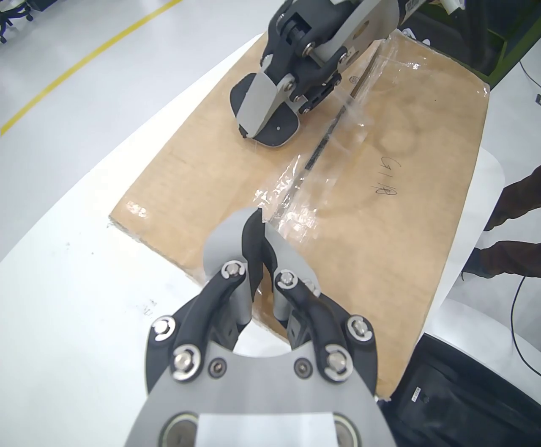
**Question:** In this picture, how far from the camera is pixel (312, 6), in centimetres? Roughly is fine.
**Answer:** That's 10 cm.

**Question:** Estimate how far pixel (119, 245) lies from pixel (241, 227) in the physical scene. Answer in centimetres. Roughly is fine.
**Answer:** Roughly 32 cm in a straight line.

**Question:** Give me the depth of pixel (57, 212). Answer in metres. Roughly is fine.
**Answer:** Around 0.35 m.

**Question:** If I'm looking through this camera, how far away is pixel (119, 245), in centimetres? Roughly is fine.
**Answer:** Estimated at 32 cm.

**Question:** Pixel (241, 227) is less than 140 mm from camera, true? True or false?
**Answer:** True

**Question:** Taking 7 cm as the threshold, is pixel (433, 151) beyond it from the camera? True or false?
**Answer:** True

